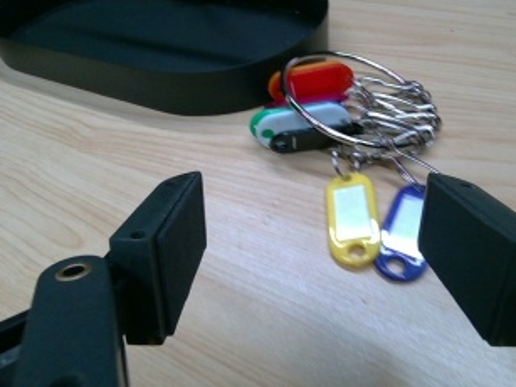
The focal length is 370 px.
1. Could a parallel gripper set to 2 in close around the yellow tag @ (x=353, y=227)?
yep
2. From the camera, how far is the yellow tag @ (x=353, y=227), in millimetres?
I'd estimate 153 mm.
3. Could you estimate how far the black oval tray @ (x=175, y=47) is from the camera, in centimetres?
Somewhere near 28.4 cm.
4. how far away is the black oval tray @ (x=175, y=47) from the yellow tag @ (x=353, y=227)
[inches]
Just about 8.4 in.
